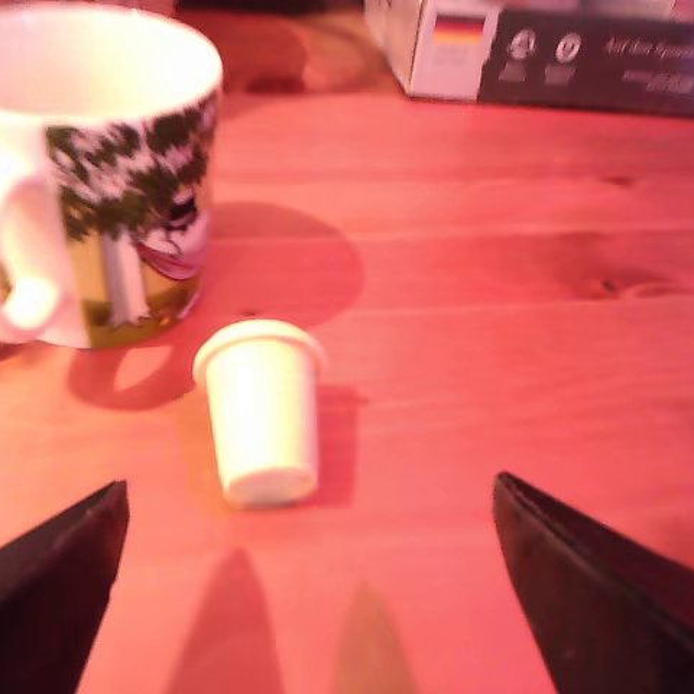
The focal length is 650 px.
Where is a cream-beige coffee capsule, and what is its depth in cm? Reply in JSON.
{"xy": [263, 412], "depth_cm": 16.0}
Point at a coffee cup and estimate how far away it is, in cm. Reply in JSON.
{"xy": [75, 174], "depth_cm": 16.1}
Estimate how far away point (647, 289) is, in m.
0.262
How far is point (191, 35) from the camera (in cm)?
20.1
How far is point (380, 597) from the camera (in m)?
0.158
